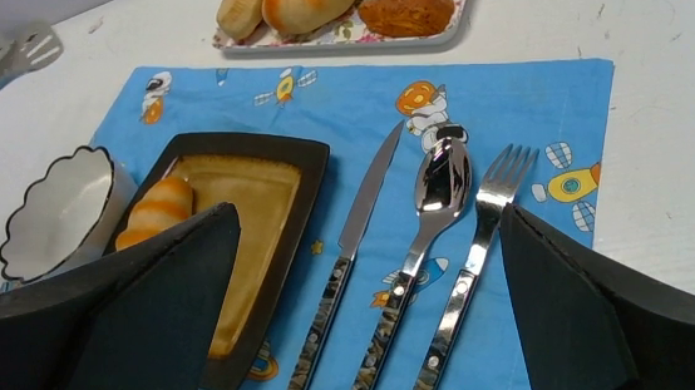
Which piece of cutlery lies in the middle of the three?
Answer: The spoon
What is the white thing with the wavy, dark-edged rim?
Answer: It is a small bowl with a scalloped rim.
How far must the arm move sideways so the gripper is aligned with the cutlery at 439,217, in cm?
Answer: Best guess: 4.0 cm right.
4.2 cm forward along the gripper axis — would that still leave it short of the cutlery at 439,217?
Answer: Yes.
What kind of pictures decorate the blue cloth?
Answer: It is printed with space-themed cartoons, such as astronauts, rockets and satellites.
